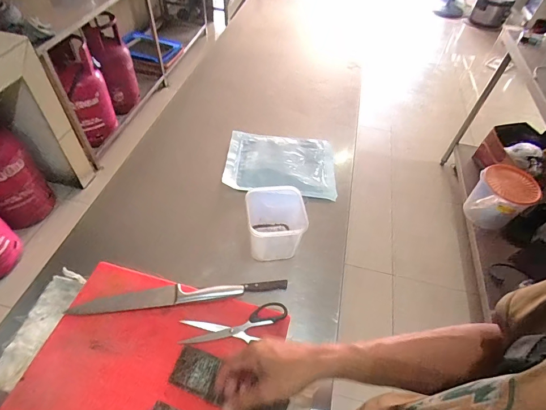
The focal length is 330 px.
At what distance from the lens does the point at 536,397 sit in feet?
0.76

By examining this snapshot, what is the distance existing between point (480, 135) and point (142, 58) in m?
2.50

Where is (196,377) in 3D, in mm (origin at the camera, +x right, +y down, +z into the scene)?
(-123, 278, 533)

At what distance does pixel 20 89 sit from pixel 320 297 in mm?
1463

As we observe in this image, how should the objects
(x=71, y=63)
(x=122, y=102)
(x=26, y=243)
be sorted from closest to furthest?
(x=26, y=243), (x=71, y=63), (x=122, y=102)

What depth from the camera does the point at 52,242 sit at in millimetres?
1634

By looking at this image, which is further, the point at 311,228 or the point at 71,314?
the point at 311,228

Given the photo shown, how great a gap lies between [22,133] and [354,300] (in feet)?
5.80

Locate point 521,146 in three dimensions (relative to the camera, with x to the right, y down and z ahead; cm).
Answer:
(134.0, -31.5, 177.6)

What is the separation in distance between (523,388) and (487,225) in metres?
1.65

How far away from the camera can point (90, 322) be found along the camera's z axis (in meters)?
0.58

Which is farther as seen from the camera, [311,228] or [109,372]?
[311,228]

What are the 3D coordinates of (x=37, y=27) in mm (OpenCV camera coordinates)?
(-981, -738, 1371)

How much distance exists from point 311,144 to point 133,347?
66.2 cm

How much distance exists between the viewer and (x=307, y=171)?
85.9cm

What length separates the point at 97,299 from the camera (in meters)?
0.61

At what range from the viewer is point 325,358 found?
41.8cm

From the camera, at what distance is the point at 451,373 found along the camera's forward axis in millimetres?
404

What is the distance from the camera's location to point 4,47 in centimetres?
122.9

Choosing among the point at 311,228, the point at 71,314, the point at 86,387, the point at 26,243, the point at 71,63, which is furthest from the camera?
the point at 71,63

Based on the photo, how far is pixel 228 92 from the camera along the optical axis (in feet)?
4.02

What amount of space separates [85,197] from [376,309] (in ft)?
5.41
